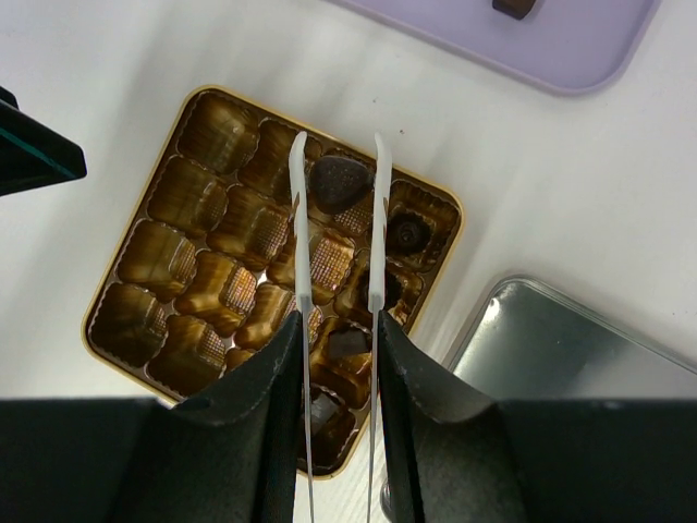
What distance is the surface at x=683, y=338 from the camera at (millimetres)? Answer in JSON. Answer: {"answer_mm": 268}
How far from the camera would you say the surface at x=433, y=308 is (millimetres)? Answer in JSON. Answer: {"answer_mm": 286}
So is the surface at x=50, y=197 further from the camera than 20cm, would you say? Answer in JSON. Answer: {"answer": true}
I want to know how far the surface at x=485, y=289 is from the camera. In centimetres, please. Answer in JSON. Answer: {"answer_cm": 28.3}
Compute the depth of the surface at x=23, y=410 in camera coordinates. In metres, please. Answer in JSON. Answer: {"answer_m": 0.034}
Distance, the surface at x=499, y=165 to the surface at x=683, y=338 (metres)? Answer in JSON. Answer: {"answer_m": 0.160}
